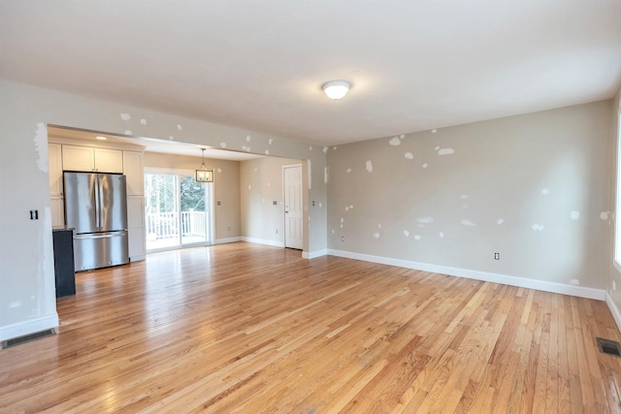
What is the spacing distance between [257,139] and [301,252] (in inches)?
120

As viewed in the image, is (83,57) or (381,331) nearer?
(83,57)

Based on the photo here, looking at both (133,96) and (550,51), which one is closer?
(550,51)

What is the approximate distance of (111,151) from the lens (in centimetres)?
557

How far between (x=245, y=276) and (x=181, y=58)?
134 inches

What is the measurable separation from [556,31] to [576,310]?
3.03 meters

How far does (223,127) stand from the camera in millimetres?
4387

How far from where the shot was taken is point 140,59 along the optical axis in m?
2.32

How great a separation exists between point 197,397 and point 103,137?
502 cm

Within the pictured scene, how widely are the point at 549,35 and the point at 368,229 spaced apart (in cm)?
414

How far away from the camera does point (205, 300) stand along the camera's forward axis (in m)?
3.69

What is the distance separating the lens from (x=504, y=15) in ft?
5.90

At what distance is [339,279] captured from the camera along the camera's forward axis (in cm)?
457

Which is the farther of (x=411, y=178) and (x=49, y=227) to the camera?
(x=411, y=178)

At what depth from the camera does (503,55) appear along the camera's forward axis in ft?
7.61

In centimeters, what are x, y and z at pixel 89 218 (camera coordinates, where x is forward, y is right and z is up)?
(515, -397, -21)

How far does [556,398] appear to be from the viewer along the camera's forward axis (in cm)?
188

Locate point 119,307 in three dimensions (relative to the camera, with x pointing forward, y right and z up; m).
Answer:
(3.45, -2.30, -1.22)

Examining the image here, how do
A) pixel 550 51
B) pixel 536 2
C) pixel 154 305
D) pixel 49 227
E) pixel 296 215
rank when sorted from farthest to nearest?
pixel 296 215, pixel 154 305, pixel 49 227, pixel 550 51, pixel 536 2

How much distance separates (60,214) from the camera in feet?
16.5

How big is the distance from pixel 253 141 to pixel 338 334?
3.36 m

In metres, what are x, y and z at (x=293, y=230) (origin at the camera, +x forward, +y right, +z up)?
(7.39, -0.44, -0.60)

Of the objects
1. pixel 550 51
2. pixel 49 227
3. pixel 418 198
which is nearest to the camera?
pixel 550 51
